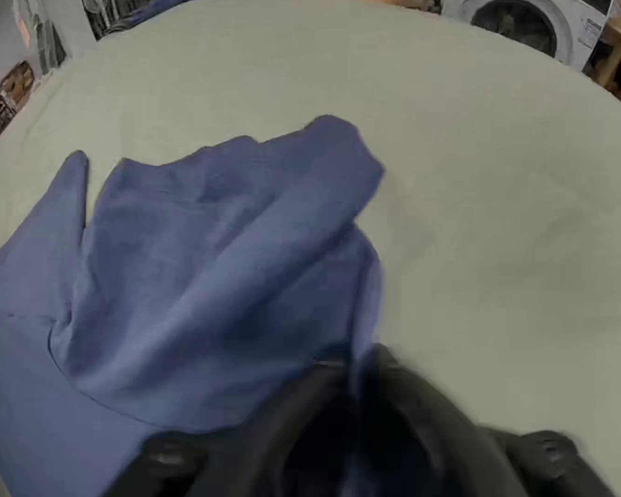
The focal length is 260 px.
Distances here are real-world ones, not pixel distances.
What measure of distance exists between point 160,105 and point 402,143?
24.0cm

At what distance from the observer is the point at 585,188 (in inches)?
5.33

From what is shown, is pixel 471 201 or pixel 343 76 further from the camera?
pixel 343 76

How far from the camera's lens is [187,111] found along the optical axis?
0.678 ft

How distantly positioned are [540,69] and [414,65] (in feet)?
0.916

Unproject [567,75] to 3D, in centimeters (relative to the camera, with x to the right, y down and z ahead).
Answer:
(46.9, -32.8, 25.0)

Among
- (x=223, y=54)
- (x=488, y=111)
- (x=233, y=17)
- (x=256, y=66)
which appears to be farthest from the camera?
(x=233, y=17)

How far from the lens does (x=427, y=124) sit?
0.570 feet

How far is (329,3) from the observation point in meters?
0.389

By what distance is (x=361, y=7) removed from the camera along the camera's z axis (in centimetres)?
36.7

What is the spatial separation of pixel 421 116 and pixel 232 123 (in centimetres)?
15.1

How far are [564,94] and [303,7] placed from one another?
19.38 inches

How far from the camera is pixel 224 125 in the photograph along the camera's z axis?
189mm

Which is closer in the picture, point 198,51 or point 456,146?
point 456,146

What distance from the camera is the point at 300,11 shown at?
0.354m

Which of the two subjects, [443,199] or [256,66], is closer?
[443,199]

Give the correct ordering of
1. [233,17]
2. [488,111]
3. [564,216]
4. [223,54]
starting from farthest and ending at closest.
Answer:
[233,17], [223,54], [488,111], [564,216]

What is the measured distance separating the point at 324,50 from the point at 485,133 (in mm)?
203

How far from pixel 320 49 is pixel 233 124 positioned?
0.162 m

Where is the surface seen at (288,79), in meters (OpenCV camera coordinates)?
(-0.026, -0.156, 0.215)

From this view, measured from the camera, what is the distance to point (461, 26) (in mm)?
326

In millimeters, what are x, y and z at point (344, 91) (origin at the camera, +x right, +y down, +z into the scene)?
(25, -135, 199)

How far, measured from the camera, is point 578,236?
0.120m
